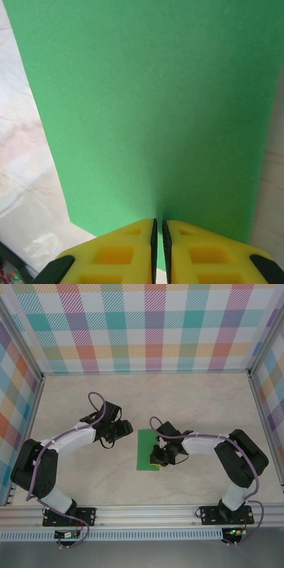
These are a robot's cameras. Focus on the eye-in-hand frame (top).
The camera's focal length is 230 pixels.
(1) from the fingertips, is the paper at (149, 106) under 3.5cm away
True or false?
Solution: false
